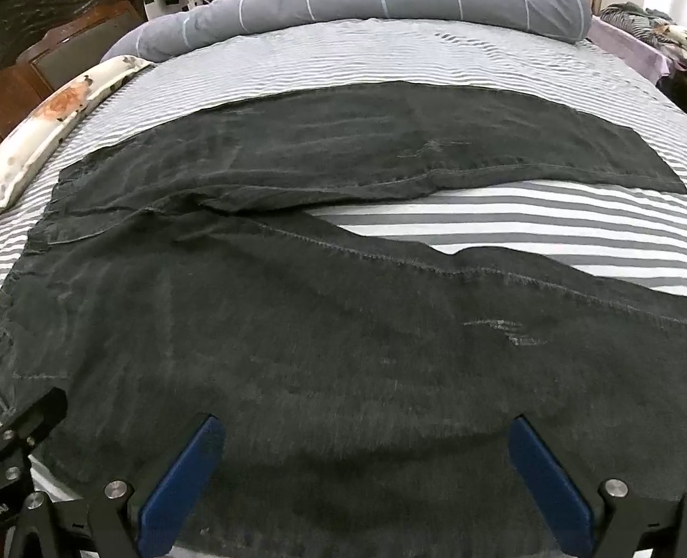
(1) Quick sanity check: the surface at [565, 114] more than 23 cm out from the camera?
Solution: Yes.
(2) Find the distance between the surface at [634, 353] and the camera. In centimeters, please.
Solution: 15.9 cm.
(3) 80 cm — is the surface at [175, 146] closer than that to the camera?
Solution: Yes.
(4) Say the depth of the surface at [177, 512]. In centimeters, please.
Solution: 6.7 cm.
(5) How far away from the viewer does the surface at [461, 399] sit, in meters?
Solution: 0.163 m.
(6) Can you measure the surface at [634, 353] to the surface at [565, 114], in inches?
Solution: 12.9 in.
